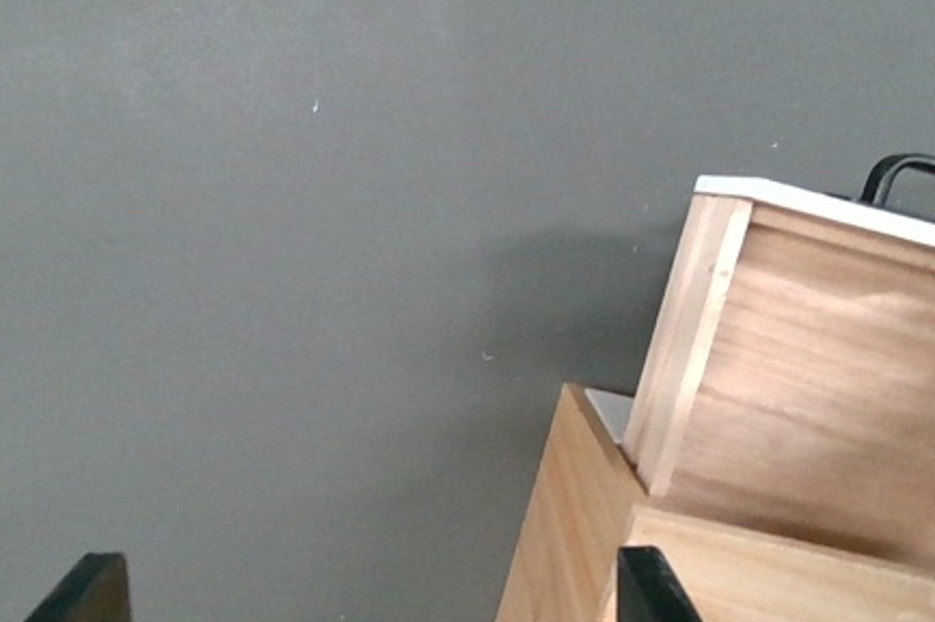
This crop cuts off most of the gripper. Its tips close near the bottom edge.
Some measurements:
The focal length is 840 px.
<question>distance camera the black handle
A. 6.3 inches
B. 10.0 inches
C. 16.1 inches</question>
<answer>C. 16.1 inches</answer>
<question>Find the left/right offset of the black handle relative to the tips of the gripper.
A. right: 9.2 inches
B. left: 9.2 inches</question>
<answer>A. right: 9.2 inches</answer>
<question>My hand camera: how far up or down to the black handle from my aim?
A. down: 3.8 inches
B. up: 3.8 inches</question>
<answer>B. up: 3.8 inches</answer>
